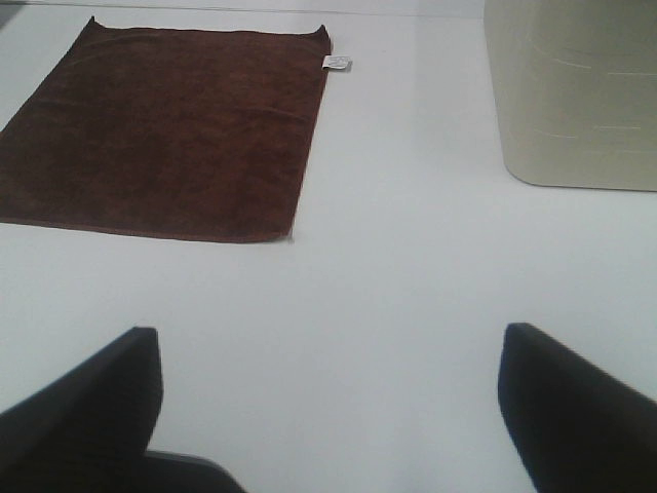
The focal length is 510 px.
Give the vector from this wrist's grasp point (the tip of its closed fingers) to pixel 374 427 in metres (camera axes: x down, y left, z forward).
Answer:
(0.101, -0.030, 0.222)

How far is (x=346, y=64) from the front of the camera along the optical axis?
0.592 meters

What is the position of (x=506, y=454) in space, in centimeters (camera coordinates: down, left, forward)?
(14.3, -11.3, 32.9)

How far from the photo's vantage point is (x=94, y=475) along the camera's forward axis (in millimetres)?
89

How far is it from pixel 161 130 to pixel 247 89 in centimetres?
10.6

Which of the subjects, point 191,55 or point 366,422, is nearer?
point 366,422

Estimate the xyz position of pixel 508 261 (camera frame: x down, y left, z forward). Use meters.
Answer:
(0.027, -0.147, 0.422)

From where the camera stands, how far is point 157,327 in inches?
15.53

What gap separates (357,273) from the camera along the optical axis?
419 mm

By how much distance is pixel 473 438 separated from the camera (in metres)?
0.336

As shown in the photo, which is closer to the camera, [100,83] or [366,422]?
[366,422]

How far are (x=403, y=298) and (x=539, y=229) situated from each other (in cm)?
13.8

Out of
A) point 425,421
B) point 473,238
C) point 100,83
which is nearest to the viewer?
point 425,421

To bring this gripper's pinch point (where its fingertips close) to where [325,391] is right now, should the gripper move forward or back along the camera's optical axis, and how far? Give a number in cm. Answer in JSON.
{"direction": "forward", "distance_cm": 23.9}

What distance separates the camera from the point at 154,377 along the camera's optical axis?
0.115 metres

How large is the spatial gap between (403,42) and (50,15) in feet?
1.507

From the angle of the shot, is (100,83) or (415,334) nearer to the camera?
(415,334)

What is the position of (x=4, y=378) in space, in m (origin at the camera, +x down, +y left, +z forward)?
(0.108, 0.233, 0.373)

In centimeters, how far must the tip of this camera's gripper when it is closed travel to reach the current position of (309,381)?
25.6

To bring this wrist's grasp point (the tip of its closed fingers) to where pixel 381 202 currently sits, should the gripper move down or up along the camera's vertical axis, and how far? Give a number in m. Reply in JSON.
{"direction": "up", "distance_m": 0.055}

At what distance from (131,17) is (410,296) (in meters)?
0.527

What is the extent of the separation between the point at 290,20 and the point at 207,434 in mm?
513

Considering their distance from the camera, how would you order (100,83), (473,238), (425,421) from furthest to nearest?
1. (100,83)
2. (473,238)
3. (425,421)

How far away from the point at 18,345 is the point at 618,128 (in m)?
0.489

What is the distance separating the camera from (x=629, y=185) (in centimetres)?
45.6

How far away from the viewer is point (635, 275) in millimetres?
409

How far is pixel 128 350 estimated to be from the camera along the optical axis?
10.2 cm
